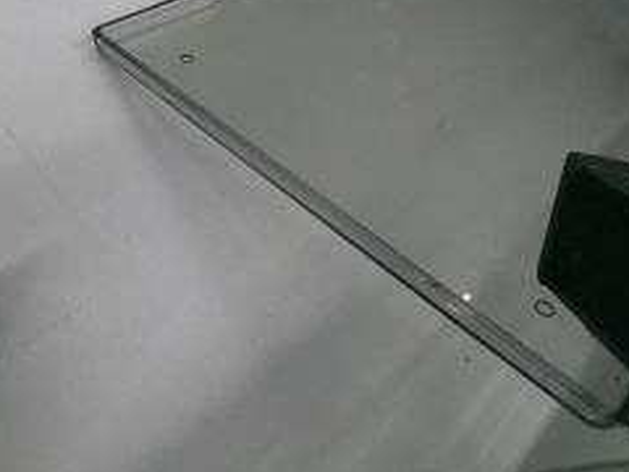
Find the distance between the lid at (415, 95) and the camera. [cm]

16.2

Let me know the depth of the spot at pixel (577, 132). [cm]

18.6

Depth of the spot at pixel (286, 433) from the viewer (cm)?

10.5

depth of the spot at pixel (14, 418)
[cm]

8.6

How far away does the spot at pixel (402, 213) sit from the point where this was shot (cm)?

14.1

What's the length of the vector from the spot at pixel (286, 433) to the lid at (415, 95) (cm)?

10.0

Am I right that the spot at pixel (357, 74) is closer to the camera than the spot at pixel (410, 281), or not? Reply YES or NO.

NO

